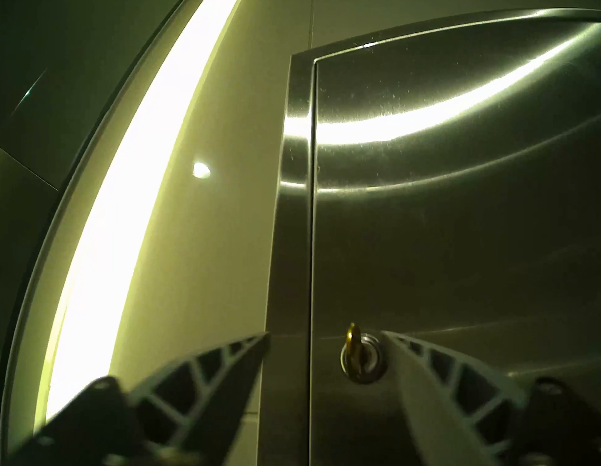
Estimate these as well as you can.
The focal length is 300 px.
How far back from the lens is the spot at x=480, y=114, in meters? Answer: 0.172 m
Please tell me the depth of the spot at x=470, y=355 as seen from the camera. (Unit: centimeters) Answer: 10.6 cm
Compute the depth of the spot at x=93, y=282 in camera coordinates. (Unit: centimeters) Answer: 21.5 cm
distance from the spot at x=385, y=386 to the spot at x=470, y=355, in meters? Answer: 0.039 m
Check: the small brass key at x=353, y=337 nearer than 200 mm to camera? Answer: Yes
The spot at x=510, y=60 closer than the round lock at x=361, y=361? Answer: No
